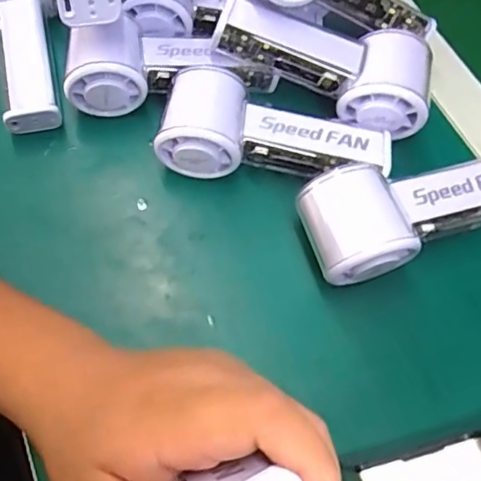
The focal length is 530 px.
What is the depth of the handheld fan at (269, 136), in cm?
36.0
